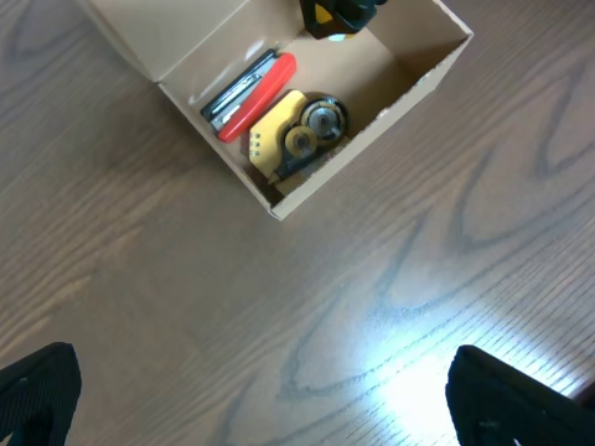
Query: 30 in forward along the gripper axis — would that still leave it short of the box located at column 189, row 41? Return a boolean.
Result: False
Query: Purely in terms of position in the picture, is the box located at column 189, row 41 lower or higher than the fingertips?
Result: The box located at column 189, row 41 is higher in the picture.
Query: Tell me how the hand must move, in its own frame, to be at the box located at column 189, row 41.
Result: Move 5.4 cm left, 6.2 cm up and 26.7 cm forward.
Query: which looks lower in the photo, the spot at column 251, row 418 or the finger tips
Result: The spot at column 251, row 418 is lower in the photo.
